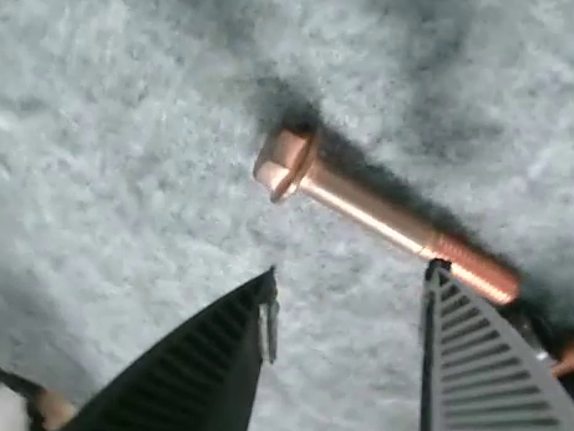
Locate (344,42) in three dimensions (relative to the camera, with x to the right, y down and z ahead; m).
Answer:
(0.013, -0.038, 0.122)

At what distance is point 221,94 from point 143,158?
0.098ft

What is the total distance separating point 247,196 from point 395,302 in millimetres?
52

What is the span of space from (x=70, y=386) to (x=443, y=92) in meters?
0.172

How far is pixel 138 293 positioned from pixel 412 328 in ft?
0.278

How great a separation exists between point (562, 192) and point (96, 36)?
115 mm

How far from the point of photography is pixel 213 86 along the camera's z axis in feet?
0.438

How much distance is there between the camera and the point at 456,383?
3.32 inches

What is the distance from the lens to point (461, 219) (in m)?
0.141

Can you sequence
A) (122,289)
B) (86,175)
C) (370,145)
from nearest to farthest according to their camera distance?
(370,145) < (86,175) < (122,289)

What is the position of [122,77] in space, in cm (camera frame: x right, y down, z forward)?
(-4.0, -3.4, 13.7)

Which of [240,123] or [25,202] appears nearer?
[240,123]

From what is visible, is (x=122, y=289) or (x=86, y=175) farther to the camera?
(x=122, y=289)

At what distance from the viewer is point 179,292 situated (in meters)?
0.174

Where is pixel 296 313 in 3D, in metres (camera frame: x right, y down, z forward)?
(0.003, 0.029, 0.169)

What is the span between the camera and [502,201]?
0.136m

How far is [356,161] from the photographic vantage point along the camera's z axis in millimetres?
137

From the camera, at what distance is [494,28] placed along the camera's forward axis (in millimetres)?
115

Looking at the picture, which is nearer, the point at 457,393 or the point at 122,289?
the point at 457,393

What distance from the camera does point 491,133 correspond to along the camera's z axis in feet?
0.417

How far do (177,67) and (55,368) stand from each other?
132 mm

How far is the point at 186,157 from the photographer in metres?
0.146

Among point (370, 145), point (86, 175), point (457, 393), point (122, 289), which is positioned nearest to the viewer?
point (457, 393)
